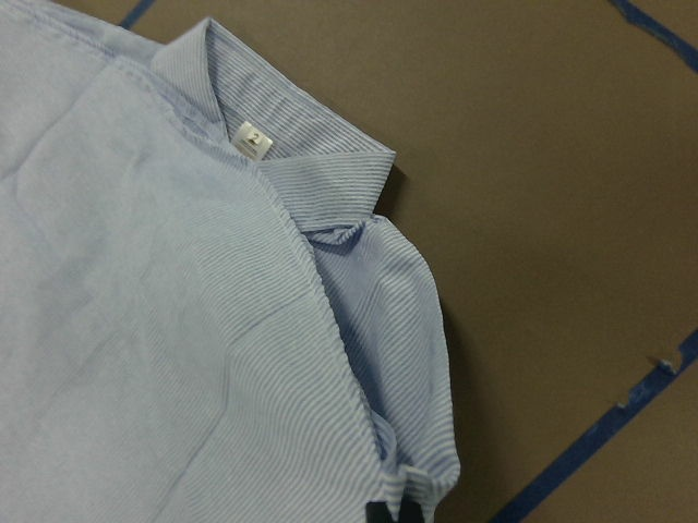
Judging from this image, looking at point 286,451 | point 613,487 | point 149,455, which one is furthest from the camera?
point 149,455

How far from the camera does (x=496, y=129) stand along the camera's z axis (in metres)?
0.290

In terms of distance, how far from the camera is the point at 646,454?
0.814ft

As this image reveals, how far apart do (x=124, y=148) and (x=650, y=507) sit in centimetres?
36.2

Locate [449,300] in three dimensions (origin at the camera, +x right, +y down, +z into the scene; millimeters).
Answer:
(55, 22, 280)

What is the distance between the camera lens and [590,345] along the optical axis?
0.857ft

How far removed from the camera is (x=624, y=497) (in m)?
0.247

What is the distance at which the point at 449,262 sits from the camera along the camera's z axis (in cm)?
28.4

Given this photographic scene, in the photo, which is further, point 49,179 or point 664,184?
point 49,179

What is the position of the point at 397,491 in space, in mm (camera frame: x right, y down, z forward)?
(15, 75, 162)

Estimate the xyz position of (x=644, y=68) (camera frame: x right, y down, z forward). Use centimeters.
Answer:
(16.2, -10.6, 27.8)

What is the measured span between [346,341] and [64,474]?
0.193 m

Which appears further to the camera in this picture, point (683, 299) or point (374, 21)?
point (374, 21)

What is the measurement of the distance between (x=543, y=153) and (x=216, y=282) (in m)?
0.193

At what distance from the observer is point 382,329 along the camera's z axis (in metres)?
0.237

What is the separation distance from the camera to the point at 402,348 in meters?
0.225

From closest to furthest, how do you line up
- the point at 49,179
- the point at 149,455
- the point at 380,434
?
the point at 380,434
the point at 149,455
the point at 49,179

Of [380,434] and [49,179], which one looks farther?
[49,179]

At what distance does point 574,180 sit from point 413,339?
133mm

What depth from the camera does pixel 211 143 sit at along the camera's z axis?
0.315 meters

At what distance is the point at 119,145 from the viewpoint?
1.085 feet

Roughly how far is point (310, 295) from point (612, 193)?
0.172 metres

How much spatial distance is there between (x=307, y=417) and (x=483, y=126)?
7.58 inches
